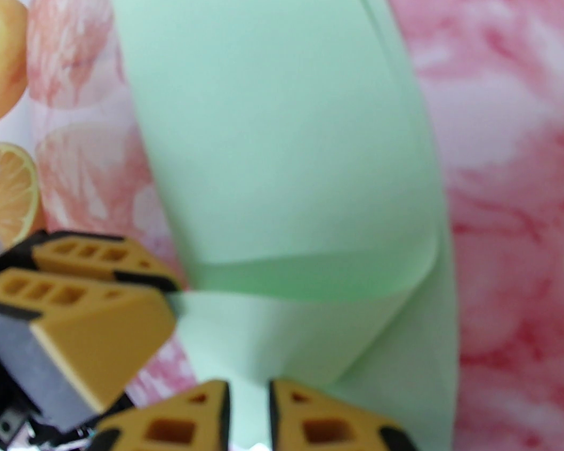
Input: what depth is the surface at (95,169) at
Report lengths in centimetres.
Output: ~19.7 centimetres.
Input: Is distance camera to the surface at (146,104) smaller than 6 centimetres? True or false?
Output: False.
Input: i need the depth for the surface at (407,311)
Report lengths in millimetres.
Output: ~68 millimetres.
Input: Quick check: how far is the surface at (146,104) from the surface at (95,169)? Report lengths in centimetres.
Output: ~10.2 centimetres.
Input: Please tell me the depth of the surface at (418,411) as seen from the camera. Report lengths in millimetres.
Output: ~70 millimetres.
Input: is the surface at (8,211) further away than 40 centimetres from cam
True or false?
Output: True.
